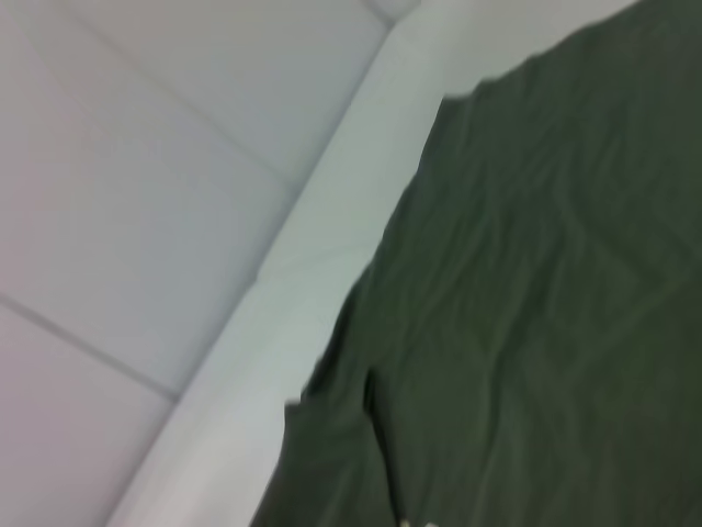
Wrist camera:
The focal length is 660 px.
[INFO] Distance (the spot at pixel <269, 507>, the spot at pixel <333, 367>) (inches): 5.2
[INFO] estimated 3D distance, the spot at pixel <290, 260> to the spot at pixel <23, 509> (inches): 17.9
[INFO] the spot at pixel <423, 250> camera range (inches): 23.7
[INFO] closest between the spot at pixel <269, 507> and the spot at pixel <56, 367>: spot at pixel <269, 507>
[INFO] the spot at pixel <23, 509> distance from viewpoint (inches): 32.8
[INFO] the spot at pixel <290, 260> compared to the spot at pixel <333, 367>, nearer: spot at pixel <333, 367>
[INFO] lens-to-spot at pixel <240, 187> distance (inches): 41.5
